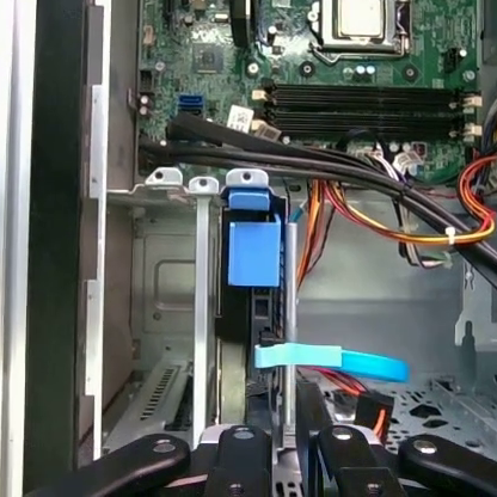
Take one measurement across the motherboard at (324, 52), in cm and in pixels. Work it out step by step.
True span ≈ 24.5 cm
Edge pixels: (140, 52), (477, 52)
Apparent span = 477 − 140 = 337 px
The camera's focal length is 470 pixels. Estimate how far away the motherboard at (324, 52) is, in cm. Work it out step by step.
Depth = focal length × true span ÷ apparent span = 470 × 24.5 ÷ 337 = 34.2 cm
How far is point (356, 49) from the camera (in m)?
0.336
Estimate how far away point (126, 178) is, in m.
0.301
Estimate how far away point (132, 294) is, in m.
0.340
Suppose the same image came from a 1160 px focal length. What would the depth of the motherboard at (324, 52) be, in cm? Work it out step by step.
Depth = focal length × true span ÷ apparent span = 1160 × 24.5 ÷ 337 = 84.3 cm
